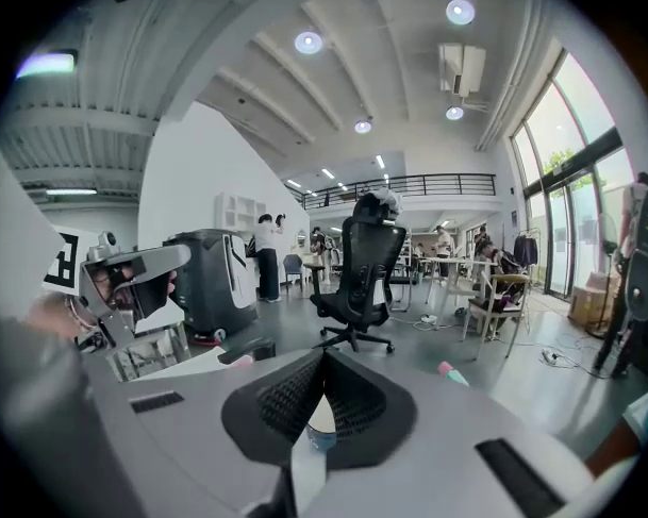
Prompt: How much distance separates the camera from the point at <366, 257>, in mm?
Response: 968 mm

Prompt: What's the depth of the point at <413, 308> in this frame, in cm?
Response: 212.5 cm

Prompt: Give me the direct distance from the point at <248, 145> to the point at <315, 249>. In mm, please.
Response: 3069 mm

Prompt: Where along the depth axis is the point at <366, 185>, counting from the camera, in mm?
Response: 6233 mm

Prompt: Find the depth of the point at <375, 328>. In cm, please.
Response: 157.7 cm

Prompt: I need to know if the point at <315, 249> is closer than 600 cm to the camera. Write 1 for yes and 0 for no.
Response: 1

